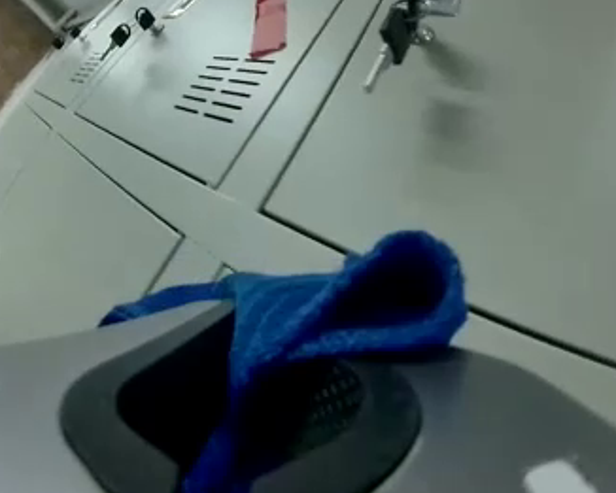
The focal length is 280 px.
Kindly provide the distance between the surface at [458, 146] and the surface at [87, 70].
approximately 43.1 cm

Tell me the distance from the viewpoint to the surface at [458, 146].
approximately 12.2 cm

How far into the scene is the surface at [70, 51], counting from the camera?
approximately 32.0 cm

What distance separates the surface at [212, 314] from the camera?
approximately 10.0 cm

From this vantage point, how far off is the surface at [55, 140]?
approximately 22.5 cm

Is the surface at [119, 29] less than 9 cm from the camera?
no

